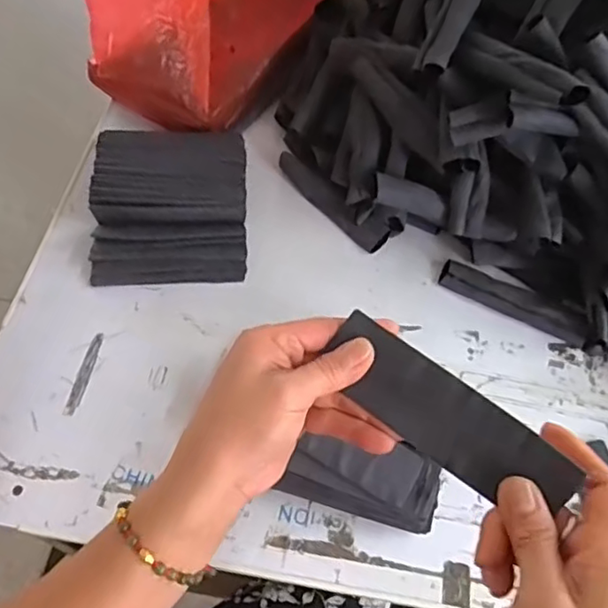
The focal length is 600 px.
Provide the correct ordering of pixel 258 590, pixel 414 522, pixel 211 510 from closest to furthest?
1. pixel 211 510
2. pixel 414 522
3. pixel 258 590

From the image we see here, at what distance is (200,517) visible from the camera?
305mm

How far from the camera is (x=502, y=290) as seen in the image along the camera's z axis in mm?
609

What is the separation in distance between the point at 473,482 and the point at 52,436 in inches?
14.21

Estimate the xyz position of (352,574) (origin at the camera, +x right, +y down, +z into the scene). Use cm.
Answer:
(3.9, 21.7, 47.8)

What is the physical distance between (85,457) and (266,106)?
44.9 cm

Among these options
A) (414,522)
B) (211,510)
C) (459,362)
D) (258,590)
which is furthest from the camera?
(459,362)

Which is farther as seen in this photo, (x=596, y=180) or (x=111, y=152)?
(x=111, y=152)

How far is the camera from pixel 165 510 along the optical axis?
304 millimetres

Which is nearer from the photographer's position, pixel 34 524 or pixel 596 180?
pixel 34 524

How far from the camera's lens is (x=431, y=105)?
0.603 meters

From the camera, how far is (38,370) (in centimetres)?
53.8

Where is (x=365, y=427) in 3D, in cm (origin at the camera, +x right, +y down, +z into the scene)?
(3.4, 6.9, 33.3)

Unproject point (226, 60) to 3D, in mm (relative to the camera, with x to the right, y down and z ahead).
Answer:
(-90, -281, 690)

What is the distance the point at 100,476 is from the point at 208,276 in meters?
0.213

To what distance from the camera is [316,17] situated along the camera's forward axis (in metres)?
0.734

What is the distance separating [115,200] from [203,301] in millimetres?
137

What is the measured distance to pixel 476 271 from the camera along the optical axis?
60.7 centimetres

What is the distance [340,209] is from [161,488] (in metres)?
0.401

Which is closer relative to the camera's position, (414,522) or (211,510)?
(211,510)

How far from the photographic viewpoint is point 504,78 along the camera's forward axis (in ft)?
1.710

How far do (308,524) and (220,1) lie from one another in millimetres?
608

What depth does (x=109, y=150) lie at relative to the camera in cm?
62.3
